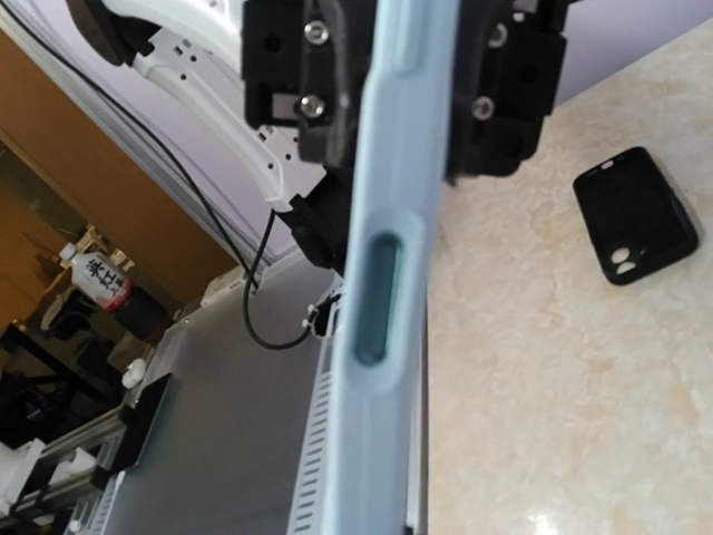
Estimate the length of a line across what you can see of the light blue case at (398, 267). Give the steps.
Physical size ≈ 1.1 cm
Edge pixels: (348, 262), (428, 271)
Apparent size = sqrt((428 - 348)^2 + (271 - 262)^2) = 81 px
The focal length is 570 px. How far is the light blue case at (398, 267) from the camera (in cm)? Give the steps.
Depth = focal length * physical size / apparent size = 570 * 1.1 / 81 = 7.7 cm
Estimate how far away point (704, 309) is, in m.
0.338
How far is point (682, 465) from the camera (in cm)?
28.0
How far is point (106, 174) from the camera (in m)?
1.506
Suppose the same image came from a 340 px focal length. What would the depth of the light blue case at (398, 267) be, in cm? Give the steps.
Depth = focal length * physical size / apparent size = 340 * 1.1 / 81 = 4.6 cm
